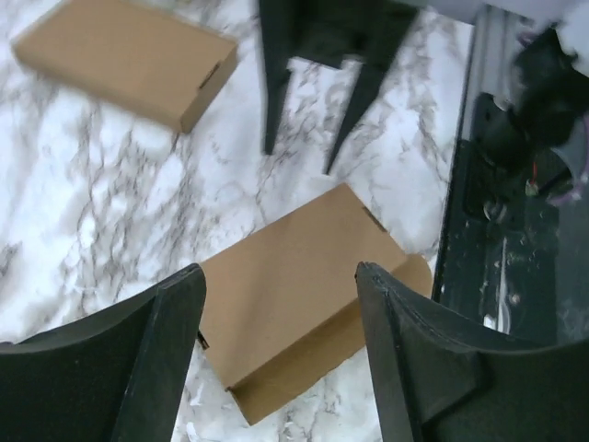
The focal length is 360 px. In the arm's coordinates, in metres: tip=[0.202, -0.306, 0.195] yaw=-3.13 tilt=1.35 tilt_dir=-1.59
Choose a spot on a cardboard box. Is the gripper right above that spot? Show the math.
Cardboard box: at (281, 324)
Where the gripper would land: (262, 331)
Error right in the picture: about 0.014 m
Error up in the picture: about 0.005 m
Picture right, in the arm's axes = (cos(yaw), sin(yaw)) = (cos(-3.13), sin(-3.13)) = (-1.000, -0.012)
Picture up, in the arm's axes = (-sin(yaw), cos(yaw)) = (0.012, -1.000)
Move = error right * picture right + error up * picture up = 0.014 * (-1.000, -0.012) + 0.005 * (0.012, -1.000) = (-0.014, -0.005) m
Goal = tip + move = (0.202, -0.306) + (-0.014, -0.005) = (0.188, -0.311) m
Length of the move = sqrt((-0.014)^2 + (-0.005)^2) = 0.015 m
Lined up (within 0.02 m)? 0.015 < 0.02, so yes
